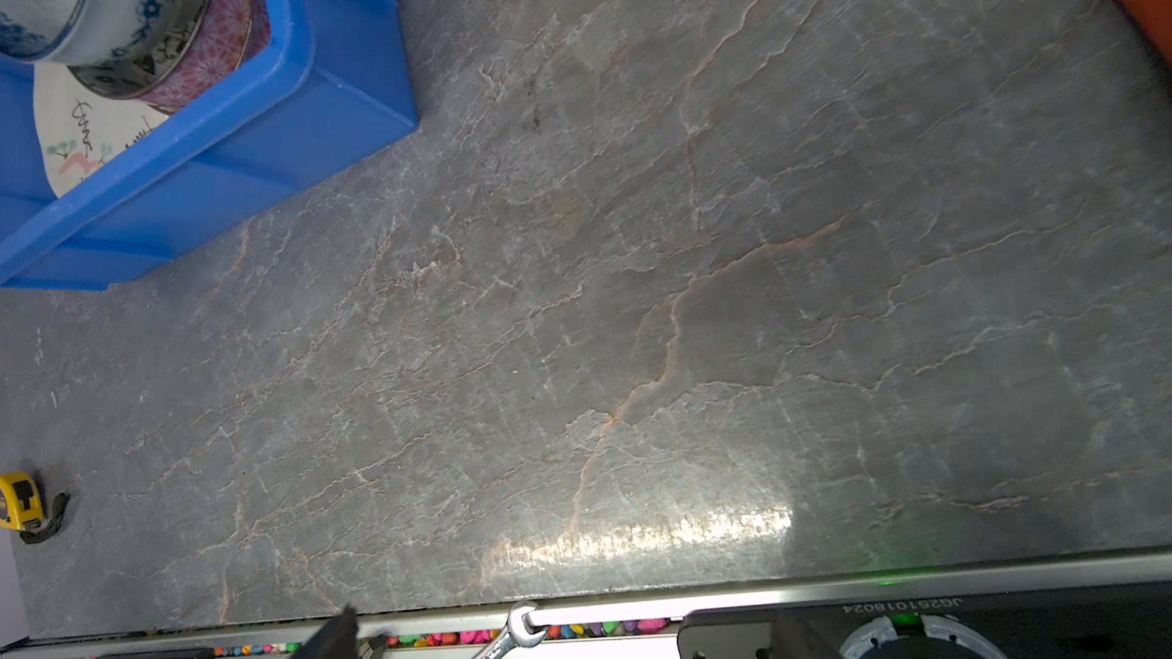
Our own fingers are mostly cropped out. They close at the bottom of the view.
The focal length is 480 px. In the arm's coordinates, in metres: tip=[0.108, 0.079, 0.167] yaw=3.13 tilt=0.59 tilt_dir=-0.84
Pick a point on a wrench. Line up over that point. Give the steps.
Wrench: pixel (516, 636)
Going straight down, the gripper lands at: (690, 463)
Error right in the picture ≈ -0.099 m
Error up in the picture ≈ -0.105 m
Picture right, in the arm's axes = (cos(yaw), sin(yaw)) = (cos(3.13), sin(3.13)) = (-1.000, 0.012)
Picture up, in the arm's axes = (-sin(yaw), cos(yaw)) = (-0.012, -1.000)
Move = error right × picture right + error up × picture up = -0.099 × (-1.000, 0.012) + (-0.105) × (-0.012, -1.000) = (0.100, 0.104) m
Target = tip + move = (0.108, 0.079) + (0.100, 0.104) = (0.208, 0.183) m
Length of the move = √(0.100² + 0.104²) = 0.144 m
Lined up already (within 0.02 m)? 0.144 ≥ 0.02, so no
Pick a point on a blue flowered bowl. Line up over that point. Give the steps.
Blue flowered bowl: pixel (81, 8)
Going straight down, the gripper lands at: (690, 463)
Error right in the picture ≈ -0.243 m
Error up in the picture ≈ 0.193 m
Picture right, in the arm's axes = (cos(yaw), sin(yaw)) = (cos(3.13), sin(3.13)) = (-1.000, 0.012)
Picture up, in the arm's axes = (-sin(yaw), cos(yaw)) = (-0.012, -1.000)
Move = error right × picture right + error up × picture up = -0.243 × (-1.000, 0.012) + 0.193 × (-0.012, -1.000) = (0.241, -0.196) m
Target = tip + move = (0.108, 0.079) + (0.241, -0.196) = (0.349, -0.117) m
Length of the move = √(0.241² + (-0.196)²) = 0.311 m
Lined up already (within 0.02 m)? 0.311 ≥ 0.02, so no
